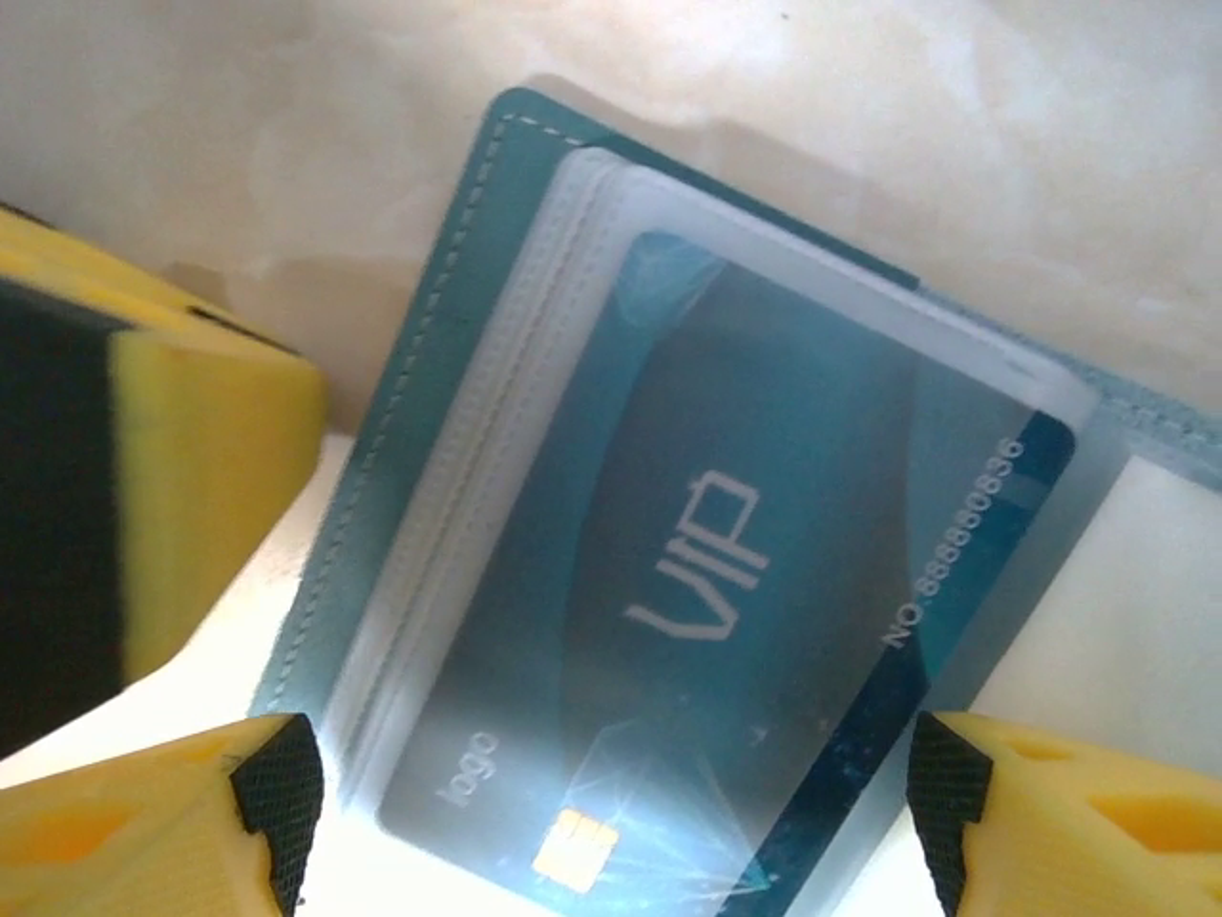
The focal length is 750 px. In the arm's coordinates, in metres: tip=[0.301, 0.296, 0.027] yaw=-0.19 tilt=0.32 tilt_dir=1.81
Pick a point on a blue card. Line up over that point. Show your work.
Blue card: pixel (764, 631)
Going straight down, the gripper lands at: (620, 732)
Offset right in the picture ≈ 0.017 m
Offset up in the picture ≈ 0.016 m
Picture right, in the arm's axes = (cos(yaw), sin(yaw)) = (cos(-0.19), sin(-0.19)) = (0.982, -0.189)
Picture up, in the arm's axes = (-sin(yaw), cos(yaw)) = (0.189, 0.982)
Move = offset right × picture right + offset up × picture up = 0.017 × (0.982, -0.189) + 0.016 × (0.189, 0.982) = (0.020, 0.012) m
Target = tip + move = (0.301, 0.296) + (0.020, 0.012) = (0.321, 0.308) m
Length of the move = √(0.020² + 0.012²) = 0.023 m
Lined up before the move (within 0.02 m)? 0.023 ≥ 0.02, so no
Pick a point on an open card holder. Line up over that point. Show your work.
Open card holder: pixel (459, 287)
Going straight down, the gripper lands at: (620, 732)
Offset right in the picture ≈ -0.021 m
Offset up in the picture ≈ 0.057 m
Picture right, in the arm's axes = (cos(yaw), sin(yaw)) = (cos(-0.19), sin(-0.19)) = (0.982, -0.189)
Picture up, in the arm's axes = (-sin(yaw), cos(yaw)) = (0.189, 0.982)
Move = offset right × picture right + offset up × picture up = -0.021 × (0.982, -0.189) + 0.057 × (0.189, 0.982) = (-0.010, 0.060) m
Target = tip + move = (0.301, 0.296) + (-0.010, 0.060) = (0.291, 0.356) m
Length of the move = √((-0.010)² + 0.060²) = 0.061 m
Lined up before the move (within 0.02 m)? 0.061 ≥ 0.02, so no
